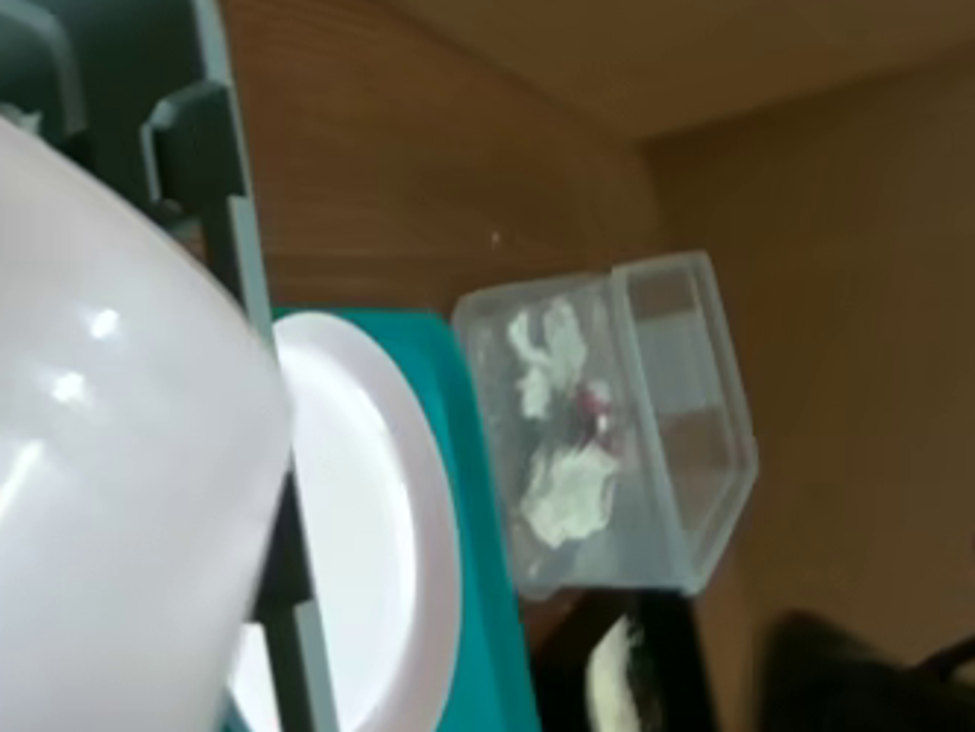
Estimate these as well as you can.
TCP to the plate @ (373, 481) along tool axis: 291 mm
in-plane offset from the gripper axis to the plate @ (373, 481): 4 mm to the left / 193 mm down
